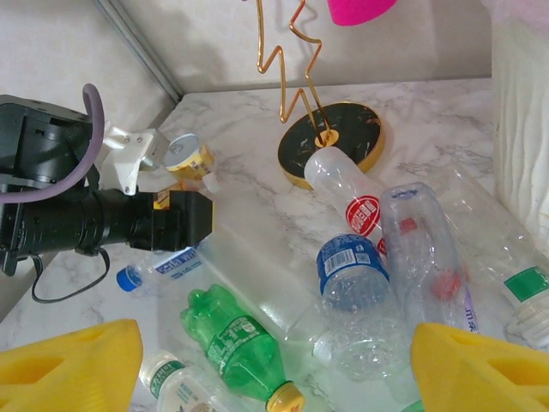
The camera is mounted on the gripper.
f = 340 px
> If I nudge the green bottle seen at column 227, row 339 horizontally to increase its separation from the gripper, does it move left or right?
left
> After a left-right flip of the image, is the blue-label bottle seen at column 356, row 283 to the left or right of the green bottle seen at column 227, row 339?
left
